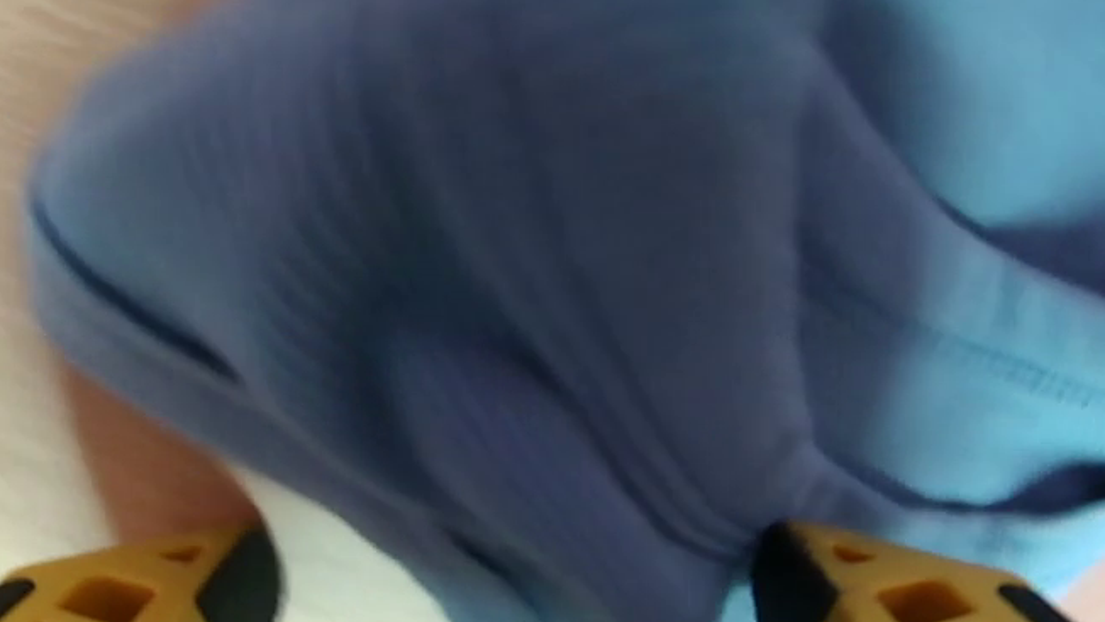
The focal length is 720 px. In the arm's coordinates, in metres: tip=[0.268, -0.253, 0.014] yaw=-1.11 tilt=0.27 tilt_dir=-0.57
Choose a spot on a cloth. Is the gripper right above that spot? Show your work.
Cloth: pixel (678, 177)
Where the gripper would land: (523, 564)
Offset right in the image: about 0.013 m
Offset up in the image: about 0.056 m
Image right, in the arm's axes = (cos(yaw), sin(yaw)) = (cos(-1.11), sin(-1.11)) = (0.445, -0.896)
Image up, in the arm's axes = (-sin(yaw), cos(yaw)) = (0.896, 0.445)
Move = offset right * image right + offset up * image up = 0.013 * (0.445, -0.896) + 0.056 * (0.896, 0.445) = (0.056, 0.013) m
New position = tip + move = (0.268, -0.253) + (0.056, 0.013) = (0.324, -0.240) m
Distance to move = sqrt(0.056^2 + 0.013^2) = 0.057 m
Lined up (within 0.02 m)? 0.057 >= 0.02, so no
